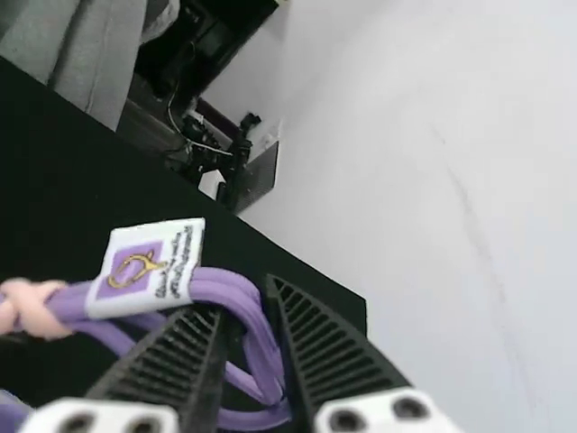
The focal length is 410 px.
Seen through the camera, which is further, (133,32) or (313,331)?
(133,32)

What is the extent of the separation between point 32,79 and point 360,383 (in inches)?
20.03

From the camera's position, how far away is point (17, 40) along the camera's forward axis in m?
0.512

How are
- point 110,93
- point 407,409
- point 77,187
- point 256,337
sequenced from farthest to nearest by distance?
point 110,93, point 77,187, point 256,337, point 407,409

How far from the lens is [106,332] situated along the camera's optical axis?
0.117 metres

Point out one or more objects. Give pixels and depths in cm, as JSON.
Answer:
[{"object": "strap", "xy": [207, 294], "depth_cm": 10.9}]

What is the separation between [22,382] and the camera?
1.047 ft

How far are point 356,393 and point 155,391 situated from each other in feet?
0.134

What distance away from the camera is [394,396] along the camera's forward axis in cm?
8.0

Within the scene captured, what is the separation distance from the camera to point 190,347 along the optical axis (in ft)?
0.309

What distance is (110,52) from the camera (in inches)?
22.65

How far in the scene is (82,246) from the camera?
40.4 cm

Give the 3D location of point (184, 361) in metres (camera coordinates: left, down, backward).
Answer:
(0.024, 0.031, -0.089)

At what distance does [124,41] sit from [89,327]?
57.2 cm

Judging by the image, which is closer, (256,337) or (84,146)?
(256,337)

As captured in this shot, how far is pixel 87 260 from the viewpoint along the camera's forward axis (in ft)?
1.313

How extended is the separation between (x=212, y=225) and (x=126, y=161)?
131mm

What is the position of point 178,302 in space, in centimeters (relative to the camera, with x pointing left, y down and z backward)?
(3.1, 2.3, -10.9)
